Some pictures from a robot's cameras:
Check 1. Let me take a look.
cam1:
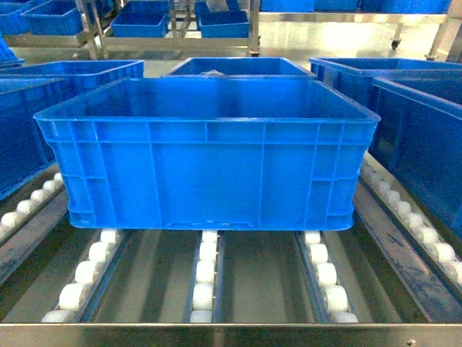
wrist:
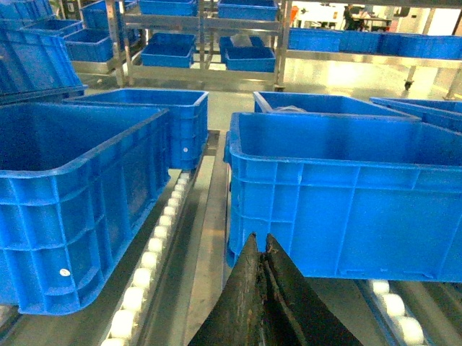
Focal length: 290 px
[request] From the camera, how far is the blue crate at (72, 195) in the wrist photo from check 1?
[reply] 27 centimetres
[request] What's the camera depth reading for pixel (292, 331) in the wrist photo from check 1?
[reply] 7 centimetres
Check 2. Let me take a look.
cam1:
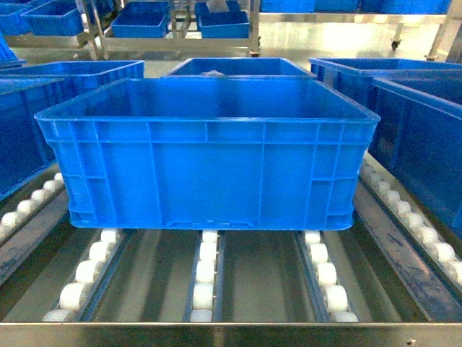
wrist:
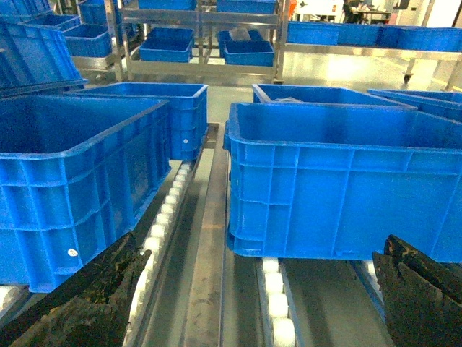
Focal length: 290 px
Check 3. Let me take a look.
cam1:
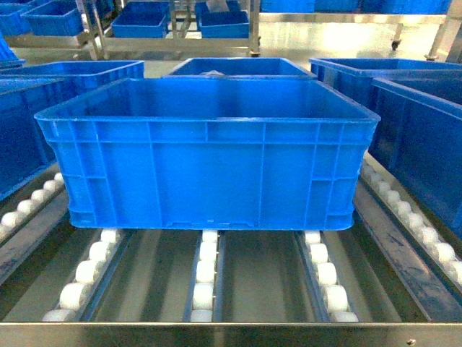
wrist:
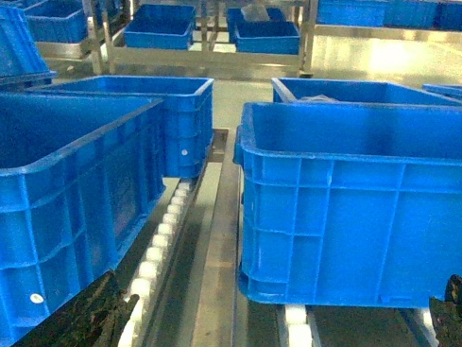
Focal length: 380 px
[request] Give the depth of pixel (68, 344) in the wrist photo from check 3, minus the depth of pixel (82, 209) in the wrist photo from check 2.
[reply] -23 centimetres
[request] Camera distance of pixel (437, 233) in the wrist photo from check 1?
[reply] 35 centimetres
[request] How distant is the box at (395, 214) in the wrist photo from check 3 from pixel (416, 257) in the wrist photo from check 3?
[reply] 5 centimetres
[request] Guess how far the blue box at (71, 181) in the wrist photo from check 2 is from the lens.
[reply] 28 centimetres
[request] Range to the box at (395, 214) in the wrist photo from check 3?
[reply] 34 centimetres
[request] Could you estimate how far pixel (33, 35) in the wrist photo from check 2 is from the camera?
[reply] 83 centimetres
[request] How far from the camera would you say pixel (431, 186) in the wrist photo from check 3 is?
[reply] 33 centimetres
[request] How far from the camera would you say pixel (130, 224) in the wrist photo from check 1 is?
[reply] 46 centimetres
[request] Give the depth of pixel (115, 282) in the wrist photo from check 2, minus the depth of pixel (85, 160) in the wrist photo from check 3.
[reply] -25 centimetres
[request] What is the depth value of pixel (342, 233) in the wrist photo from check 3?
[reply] 35 centimetres
